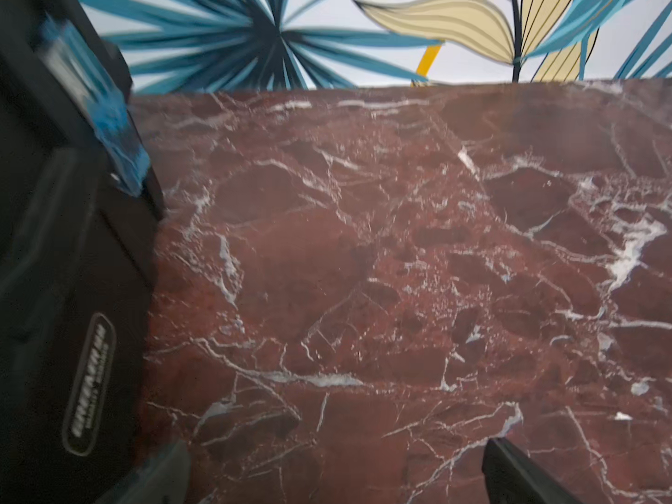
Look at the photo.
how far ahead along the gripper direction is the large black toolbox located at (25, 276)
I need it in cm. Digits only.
3.0
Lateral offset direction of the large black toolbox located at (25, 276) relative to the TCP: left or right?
left
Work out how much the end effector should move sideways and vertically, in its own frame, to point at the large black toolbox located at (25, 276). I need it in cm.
10.3 left and 4.2 up
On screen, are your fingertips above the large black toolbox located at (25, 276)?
no
